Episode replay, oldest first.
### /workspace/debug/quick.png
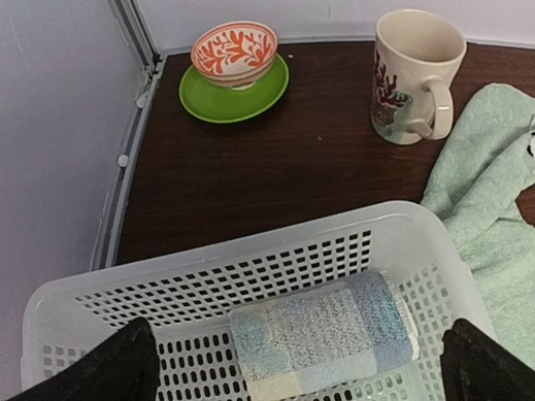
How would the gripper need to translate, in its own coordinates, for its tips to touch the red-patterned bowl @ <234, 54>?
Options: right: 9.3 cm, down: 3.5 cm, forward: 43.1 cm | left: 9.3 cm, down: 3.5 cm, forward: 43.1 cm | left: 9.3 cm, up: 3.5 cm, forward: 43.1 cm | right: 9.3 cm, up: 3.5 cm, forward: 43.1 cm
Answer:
left: 9.3 cm, up: 3.5 cm, forward: 43.1 cm
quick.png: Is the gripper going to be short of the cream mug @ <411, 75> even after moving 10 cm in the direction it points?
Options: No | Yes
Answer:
Yes
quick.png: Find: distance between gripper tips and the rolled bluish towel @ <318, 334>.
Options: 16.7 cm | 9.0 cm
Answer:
16.7 cm
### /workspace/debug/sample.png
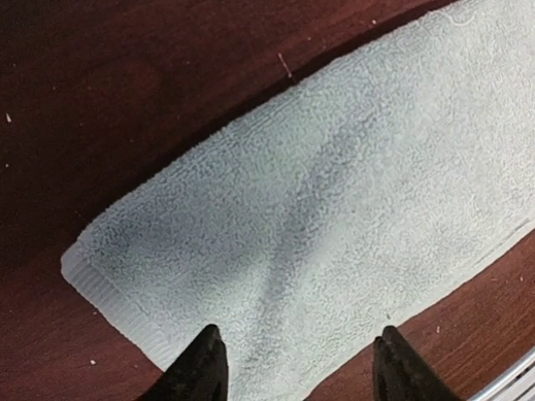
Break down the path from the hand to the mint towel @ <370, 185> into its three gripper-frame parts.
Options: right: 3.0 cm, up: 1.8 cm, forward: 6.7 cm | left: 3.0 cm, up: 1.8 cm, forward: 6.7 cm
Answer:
right: 3.0 cm, up: 1.8 cm, forward: 6.7 cm
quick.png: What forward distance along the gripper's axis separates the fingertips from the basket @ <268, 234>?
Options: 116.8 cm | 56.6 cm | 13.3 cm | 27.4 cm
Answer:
13.3 cm
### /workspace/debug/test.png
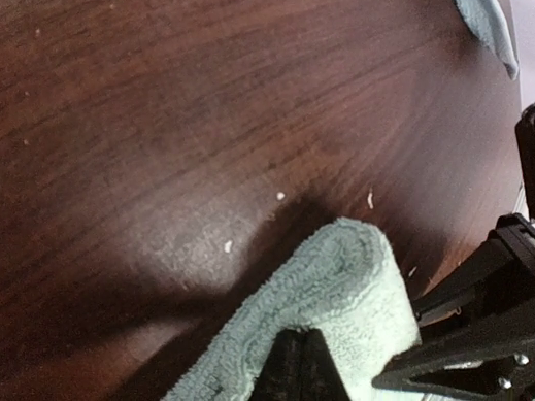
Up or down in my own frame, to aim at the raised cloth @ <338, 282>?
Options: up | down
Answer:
up
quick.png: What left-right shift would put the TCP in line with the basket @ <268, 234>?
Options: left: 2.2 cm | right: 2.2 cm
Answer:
left: 2.2 cm
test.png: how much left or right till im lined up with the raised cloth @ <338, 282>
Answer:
right: 1.1 cm
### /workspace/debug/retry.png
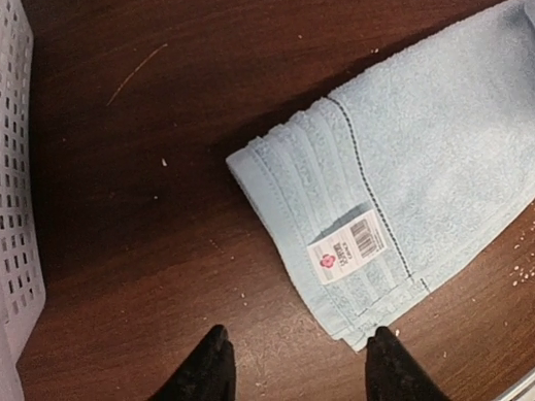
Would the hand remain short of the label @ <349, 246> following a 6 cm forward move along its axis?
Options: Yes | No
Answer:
Yes
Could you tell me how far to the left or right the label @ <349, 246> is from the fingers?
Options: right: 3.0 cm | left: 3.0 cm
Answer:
right: 3.0 cm
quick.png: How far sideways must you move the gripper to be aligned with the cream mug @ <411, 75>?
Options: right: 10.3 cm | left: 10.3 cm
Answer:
right: 10.3 cm
